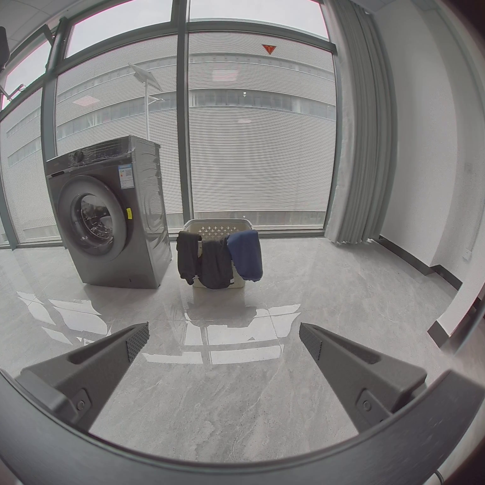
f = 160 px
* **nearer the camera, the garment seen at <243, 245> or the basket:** garment
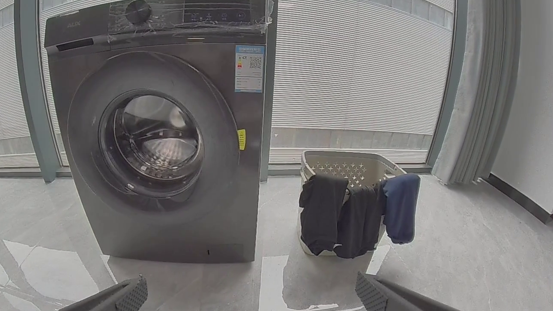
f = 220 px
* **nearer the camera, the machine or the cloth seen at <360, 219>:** machine
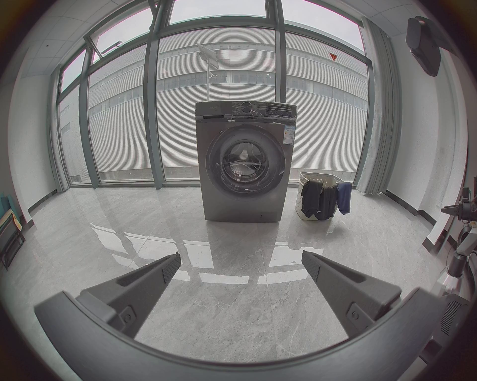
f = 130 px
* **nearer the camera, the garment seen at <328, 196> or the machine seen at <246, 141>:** machine
